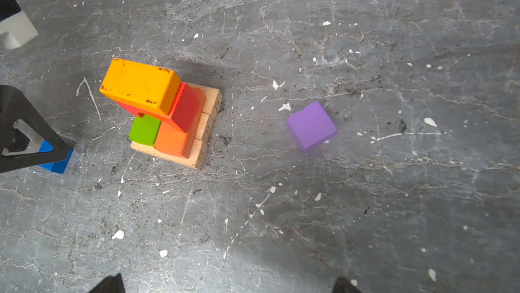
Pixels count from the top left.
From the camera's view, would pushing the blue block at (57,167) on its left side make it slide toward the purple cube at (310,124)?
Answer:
yes
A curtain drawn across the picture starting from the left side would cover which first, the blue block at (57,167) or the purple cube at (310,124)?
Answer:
the blue block
